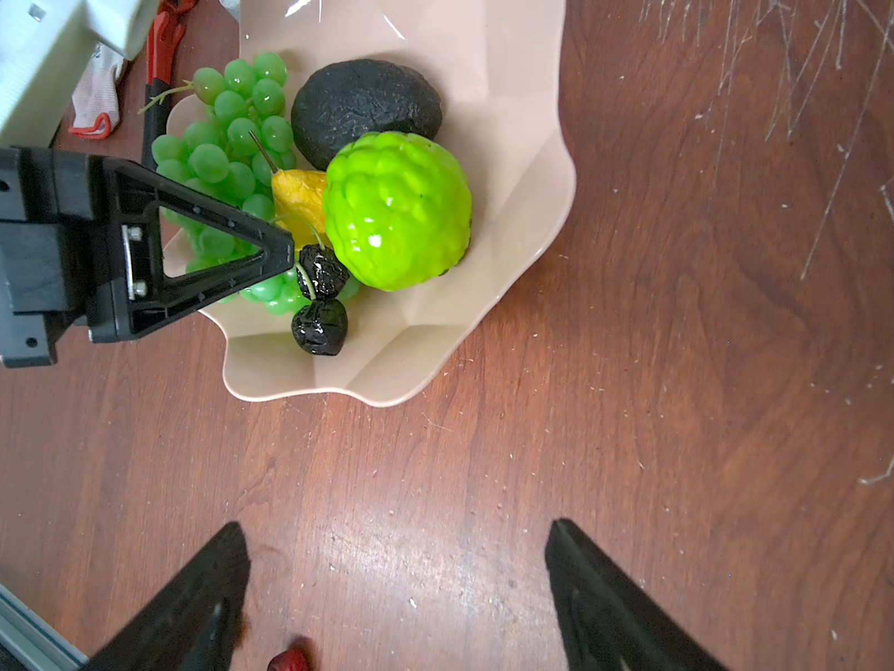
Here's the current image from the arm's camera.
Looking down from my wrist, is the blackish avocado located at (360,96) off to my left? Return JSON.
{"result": true}
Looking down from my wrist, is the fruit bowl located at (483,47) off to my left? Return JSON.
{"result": false}
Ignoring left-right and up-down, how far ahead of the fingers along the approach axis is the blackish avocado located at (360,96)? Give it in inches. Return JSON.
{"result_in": 6.7}
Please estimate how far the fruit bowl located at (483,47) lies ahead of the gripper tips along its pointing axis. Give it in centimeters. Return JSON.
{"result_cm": 17.6}
